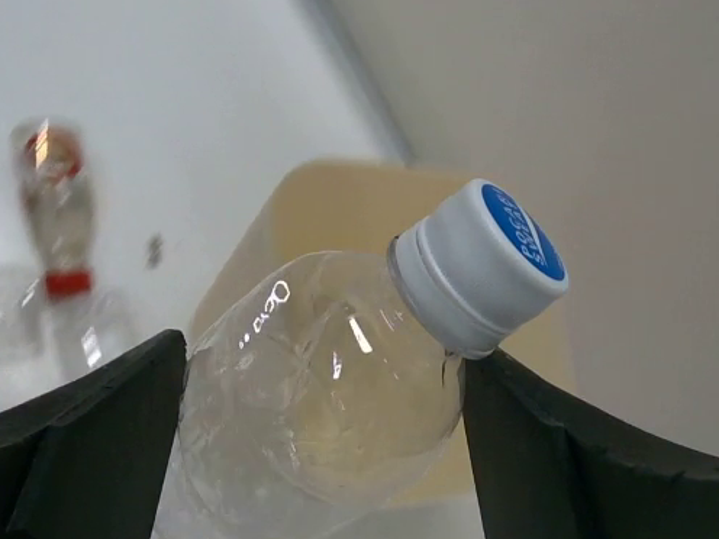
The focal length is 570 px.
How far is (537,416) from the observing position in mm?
90

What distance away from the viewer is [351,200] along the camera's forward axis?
0.358 m

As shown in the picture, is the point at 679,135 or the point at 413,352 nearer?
the point at 413,352

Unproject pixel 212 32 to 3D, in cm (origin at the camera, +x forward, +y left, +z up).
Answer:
(65.8, 17.2, 27.7)

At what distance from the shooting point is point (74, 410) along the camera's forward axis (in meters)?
0.091

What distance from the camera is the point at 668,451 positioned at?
2.96 inches

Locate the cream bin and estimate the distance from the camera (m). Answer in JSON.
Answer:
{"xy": [331, 212], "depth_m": 0.346}

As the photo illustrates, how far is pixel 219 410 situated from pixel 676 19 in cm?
49.9

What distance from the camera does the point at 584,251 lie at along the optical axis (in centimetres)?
60.7

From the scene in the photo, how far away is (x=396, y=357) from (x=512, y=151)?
55.7 cm

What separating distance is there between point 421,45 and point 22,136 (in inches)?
17.43

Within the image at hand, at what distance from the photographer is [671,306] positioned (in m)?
0.553

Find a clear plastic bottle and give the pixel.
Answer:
(302, 436)

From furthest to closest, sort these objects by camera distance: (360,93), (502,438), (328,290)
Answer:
(360,93)
(328,290)
(502,438)

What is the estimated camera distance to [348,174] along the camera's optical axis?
0.354m

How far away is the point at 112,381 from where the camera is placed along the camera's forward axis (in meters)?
0.105

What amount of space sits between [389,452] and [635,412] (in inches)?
23.27

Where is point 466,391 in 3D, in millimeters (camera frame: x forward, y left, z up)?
(137, -25, -29)

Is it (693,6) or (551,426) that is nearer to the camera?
(551,426)
